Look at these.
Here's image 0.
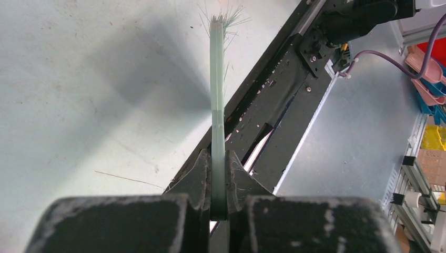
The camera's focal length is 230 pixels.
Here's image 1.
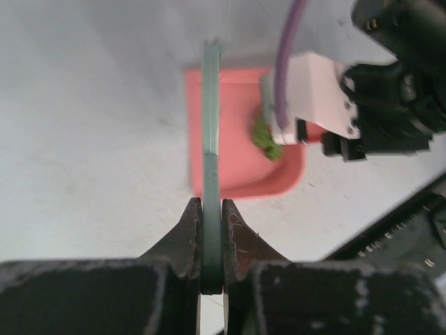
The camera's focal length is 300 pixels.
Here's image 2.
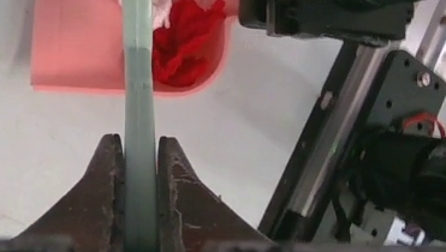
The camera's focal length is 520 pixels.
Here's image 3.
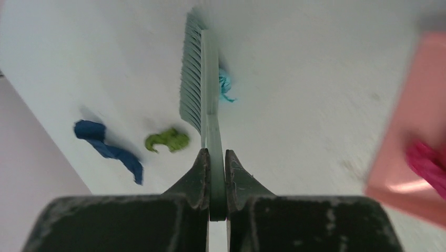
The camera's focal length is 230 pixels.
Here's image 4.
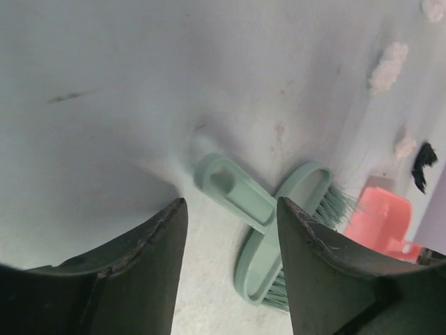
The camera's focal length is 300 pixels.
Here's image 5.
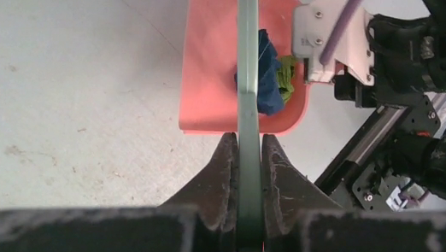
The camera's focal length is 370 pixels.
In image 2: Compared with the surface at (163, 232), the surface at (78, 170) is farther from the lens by 10.3 inches.
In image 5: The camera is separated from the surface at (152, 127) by 15.1 inches.
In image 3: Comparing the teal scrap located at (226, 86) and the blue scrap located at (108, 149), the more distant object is the blue scrap.
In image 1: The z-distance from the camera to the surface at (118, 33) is 11.9 inches.
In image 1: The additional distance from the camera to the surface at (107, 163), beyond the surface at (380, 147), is 3.3 inches.
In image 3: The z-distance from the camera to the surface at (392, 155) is 7.7 inches.
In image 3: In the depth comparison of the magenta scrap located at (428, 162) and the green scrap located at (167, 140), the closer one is the magenta scrap.
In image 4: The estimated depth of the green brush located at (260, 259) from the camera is 8.3 inches.
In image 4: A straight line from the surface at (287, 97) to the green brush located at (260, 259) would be 4.4 inches long.
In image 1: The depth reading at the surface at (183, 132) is 13.2 inches.
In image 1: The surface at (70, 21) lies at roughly 11.5 inches from the camera.
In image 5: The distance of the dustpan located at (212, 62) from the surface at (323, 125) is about 7.3 inches.
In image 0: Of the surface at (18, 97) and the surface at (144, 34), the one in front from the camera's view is the surface at (18, 97).
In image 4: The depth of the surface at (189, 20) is 4.8 inches.
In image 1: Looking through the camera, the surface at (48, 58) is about 11.6 inches away.
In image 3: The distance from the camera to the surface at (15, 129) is 19.5 inches.
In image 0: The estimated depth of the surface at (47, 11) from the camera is 8.0 inches.
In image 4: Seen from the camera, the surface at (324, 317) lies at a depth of 2.9 inches.
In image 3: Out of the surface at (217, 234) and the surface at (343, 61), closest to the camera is the surface at (217, 234).
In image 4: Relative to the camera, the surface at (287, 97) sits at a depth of 7.2 inches.
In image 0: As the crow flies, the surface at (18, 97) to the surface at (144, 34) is 5.2 inches.
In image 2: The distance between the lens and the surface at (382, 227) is 18.2 inches.
